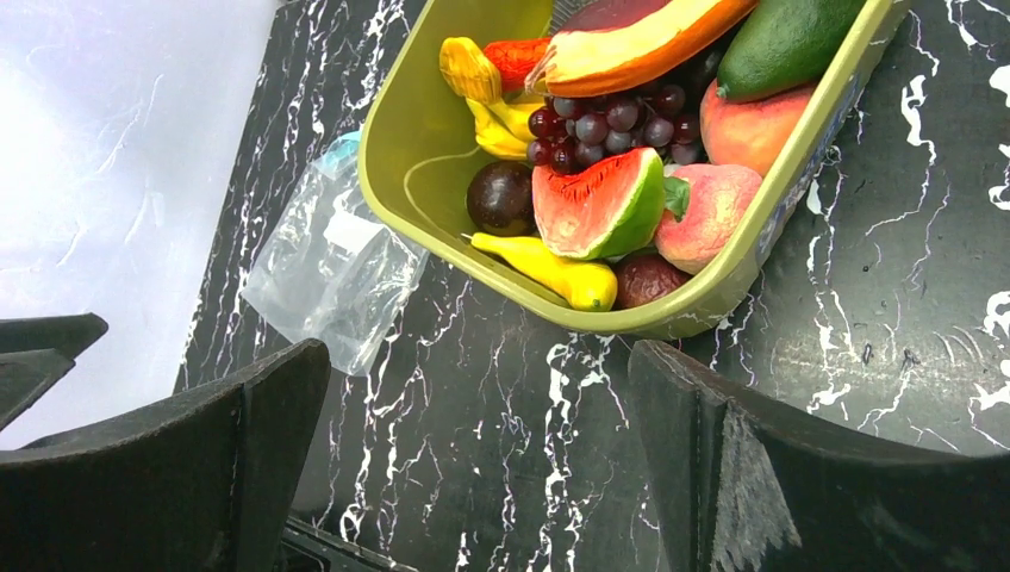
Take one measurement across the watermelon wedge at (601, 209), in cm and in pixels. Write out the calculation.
Real span ≈ 5.8 cm
Edges: (594, 164), (610, 255)
Span in pixels = √((610 − 594)² + (255 − 164)²) = 92 px
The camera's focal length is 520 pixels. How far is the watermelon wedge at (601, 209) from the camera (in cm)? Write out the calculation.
Depth = focal length × real span / span in pixels = 520 × 5.8 / 92 = 32.8 cm
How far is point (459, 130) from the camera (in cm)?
42.6
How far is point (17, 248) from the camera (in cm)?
59.8
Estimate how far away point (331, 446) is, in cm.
54.0
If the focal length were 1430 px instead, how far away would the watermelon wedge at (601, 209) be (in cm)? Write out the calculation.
Depth = focal length × real span / span in pixels = 1430 × 5.8 / 92 = 90.2 cm
